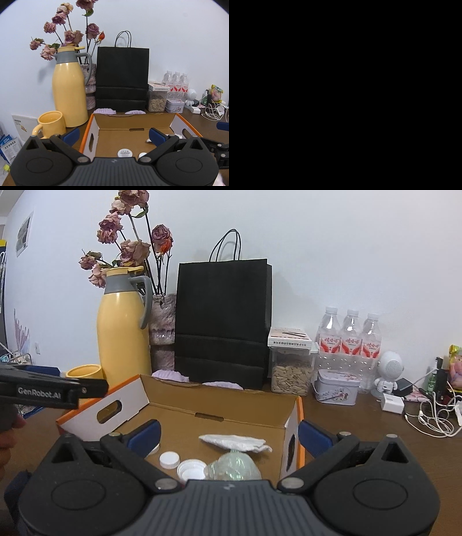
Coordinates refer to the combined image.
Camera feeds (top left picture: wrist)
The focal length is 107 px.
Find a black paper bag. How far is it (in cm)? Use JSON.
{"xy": [122, 78], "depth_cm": 50.0}
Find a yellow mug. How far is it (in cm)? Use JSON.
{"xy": [51, 124], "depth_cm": 28.5}
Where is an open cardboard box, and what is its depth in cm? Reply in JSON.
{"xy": [134, 123], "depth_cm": 38.4}
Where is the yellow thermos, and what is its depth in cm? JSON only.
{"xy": [70, 88], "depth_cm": 35.2}
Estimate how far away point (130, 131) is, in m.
0.38
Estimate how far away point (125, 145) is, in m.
0.32
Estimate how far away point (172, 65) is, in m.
0.57
